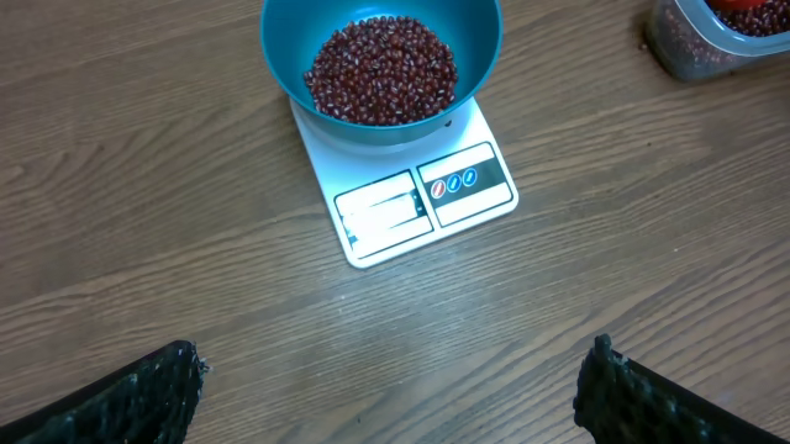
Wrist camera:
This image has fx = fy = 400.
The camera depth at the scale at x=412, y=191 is 33.0 cm.
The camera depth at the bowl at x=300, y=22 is 31.0 cm.
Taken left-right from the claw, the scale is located 1.3 cm to the right.
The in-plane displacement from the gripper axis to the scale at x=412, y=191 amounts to 1.3 cm to the right and 5.0 cm down.
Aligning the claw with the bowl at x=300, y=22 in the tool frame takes 7.5 cm to the left and 7.6 cm up.
